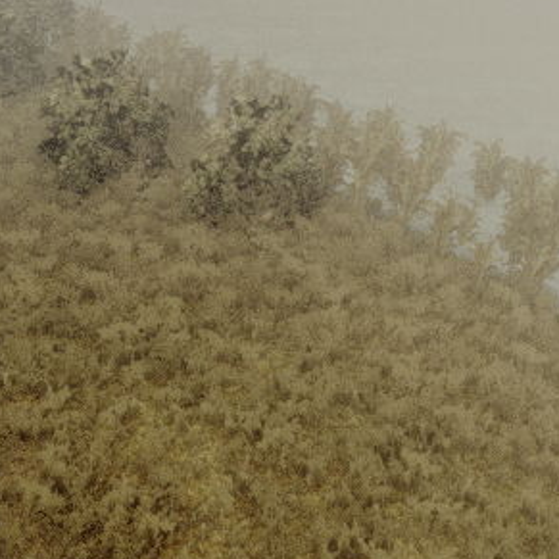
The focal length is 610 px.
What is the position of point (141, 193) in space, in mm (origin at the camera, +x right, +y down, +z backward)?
(-3003, -1970, -13575)

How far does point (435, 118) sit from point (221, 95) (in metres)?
8.39

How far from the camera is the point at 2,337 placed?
33.0 ft

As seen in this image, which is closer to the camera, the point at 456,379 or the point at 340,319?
the point at 456,379

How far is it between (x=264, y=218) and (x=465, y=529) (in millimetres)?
7065

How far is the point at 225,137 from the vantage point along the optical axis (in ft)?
40.3

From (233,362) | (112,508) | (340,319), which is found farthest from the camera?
(340,319)

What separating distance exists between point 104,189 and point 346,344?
22.6ft

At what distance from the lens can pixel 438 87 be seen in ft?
84.6

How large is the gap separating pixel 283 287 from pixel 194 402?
2906 mm

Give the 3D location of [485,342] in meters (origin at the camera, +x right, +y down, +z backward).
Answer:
(3.59, 1.03, -10.91)

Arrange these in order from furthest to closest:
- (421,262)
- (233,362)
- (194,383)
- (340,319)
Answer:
(421,262), (340,319), (233,362), (194,383)

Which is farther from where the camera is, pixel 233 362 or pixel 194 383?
pixel 233 362

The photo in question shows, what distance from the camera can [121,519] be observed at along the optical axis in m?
7.98

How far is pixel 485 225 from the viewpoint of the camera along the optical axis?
15269mm

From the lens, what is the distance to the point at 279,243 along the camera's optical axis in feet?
43.6

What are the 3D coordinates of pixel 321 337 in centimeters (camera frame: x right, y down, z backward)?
(72, 85, -1042)

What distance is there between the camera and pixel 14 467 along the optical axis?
8.32m

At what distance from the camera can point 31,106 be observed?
1693cm

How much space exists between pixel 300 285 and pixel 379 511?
405 centimetres

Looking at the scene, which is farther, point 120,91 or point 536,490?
point 120,91
